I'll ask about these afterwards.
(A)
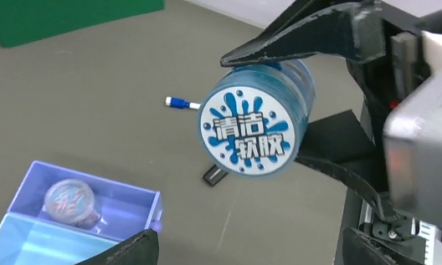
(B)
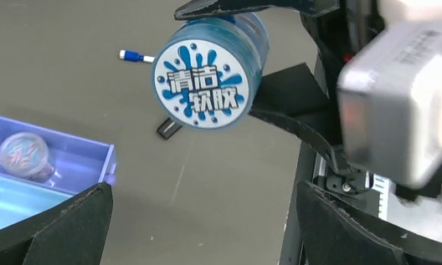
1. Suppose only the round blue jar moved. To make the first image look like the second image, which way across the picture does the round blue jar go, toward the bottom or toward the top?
Toward the top.
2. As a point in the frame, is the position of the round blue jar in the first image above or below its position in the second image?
Below.
